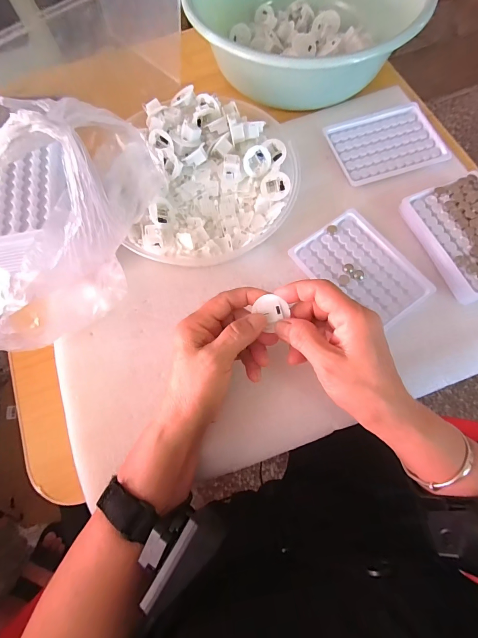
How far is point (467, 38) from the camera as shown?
4.793ft

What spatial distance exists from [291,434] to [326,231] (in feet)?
0.726

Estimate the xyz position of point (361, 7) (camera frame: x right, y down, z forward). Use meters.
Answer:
(0.176, -0.445, 0.459)

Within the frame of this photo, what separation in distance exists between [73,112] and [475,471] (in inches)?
15.44

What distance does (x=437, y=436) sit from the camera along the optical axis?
0.768ft

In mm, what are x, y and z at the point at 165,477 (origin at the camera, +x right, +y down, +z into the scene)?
(-58, 125, 253)

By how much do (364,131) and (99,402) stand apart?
17.55 inches

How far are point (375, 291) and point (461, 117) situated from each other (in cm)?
157.4

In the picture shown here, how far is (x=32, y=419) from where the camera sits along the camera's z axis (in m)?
0.332

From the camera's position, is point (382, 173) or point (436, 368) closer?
point (436, 368)

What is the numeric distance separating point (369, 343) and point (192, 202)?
9.72 inches

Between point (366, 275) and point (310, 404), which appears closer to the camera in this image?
point (310, 404)

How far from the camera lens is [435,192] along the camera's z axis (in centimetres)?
35.3

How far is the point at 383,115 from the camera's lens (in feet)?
1.363

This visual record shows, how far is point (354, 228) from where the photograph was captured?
363 millimetres

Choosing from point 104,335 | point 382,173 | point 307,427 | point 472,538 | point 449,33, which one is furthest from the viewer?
point 449,33

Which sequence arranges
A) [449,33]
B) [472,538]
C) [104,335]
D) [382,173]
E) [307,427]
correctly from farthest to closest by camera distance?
1. [449,33]
2. [382,173]
3. [104,335]
4. [307,427]
5. [472,538]

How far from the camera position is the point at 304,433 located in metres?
0.303

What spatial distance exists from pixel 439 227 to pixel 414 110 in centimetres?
18.8

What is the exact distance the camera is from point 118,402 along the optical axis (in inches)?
12.20

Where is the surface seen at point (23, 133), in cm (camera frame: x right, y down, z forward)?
(-10.1, -8.7, 15.1)

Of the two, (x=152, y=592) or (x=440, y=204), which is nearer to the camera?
(x=152, y=592)

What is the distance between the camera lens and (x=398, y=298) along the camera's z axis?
1.095 feet
